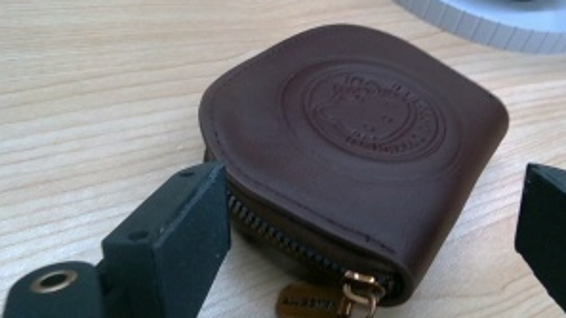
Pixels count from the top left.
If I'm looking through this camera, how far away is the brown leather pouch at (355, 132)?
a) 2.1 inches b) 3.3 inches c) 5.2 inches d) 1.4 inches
c
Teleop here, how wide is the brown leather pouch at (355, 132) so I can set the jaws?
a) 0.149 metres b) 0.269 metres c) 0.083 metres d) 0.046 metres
c
